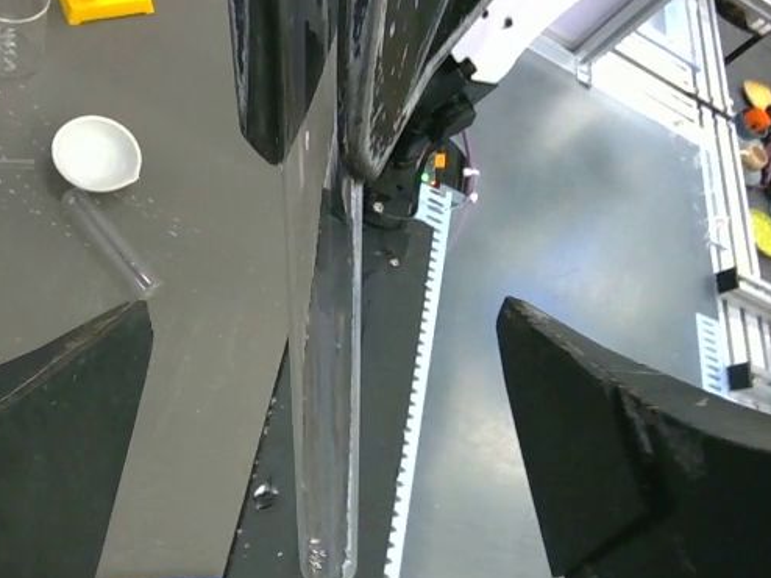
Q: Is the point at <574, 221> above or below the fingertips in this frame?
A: above
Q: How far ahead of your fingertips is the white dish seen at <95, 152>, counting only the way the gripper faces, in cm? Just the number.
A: 27.2
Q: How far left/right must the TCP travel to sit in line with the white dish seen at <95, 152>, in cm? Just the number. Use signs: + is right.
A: -17.5
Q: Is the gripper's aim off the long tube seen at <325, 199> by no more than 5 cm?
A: yep
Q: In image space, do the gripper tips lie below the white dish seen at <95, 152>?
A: yep
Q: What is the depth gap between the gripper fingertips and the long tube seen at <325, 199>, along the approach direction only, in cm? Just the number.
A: 0.8
